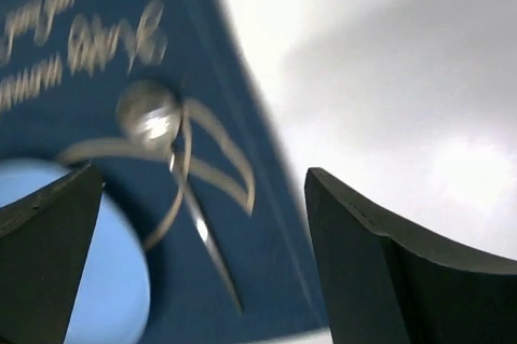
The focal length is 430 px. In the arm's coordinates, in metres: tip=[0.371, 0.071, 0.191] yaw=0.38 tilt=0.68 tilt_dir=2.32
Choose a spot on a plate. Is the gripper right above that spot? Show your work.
Plate: pixel (108, 319)
Going straight down, the gripper lands at: (279, 93)
Offset right in the image: about -0.154 m
Offset up in the image: about -0.225 m
Image right, in the arm's axes = (cos(yaw), sin(yaw)) = (cos(0.38), sin(0.38)) = (0.929, 0.371)
Image up, in the arm's axes = (-sin(yaw), cos(yaw)) = (-0.371, 0.929)
Move = offset right * image right + offset up * image up = -0.154 * (0.929, 0.371) + (-0.225) * (-0.371, 0.929) = (-0.060, -0.266) m
Target = tip + move = (0.371, 0.071) + (-0.060, -0.266) = (0.311, -0.195) m
Length of the move = sqrt((-0.060)^2 + (-0.266)^2) = 0.273 m
Lined up (within 0.02 m)? 0.273 >= 0.02, so no
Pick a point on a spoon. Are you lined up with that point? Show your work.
Spoon: pixel (149, 111)
Going straight down, the gripper lands at: (279, 93)
Offset right in the image: about -0.095 m
Offset up in the image: about -0.015 m
Image right, in the arm's axes = (cos(yaw), sin(yaw)) = (cos(0.38), sin(0.38)) = (0.929, 0.371)
Image up, in the arm's axes = (-sin(yaw), cos(yaw)) = (-0.371, 0.929)
Move = offset right * image right + offset up * image up = -0.095 * (0.929, 0.371) + (-0.015) * (-0.371, 0.929) = (-0.083, -0.049) m
Target = tip + move = (0.371, 0.071) + (-0.083, -0.049) = (0.288, 0.022) m
Length of the move = sqrt((-0.083)^2 + (-0.049)^2) = 0.096 m
Lined up (within 0.02 m)? 0.096 >= 0.02, so no
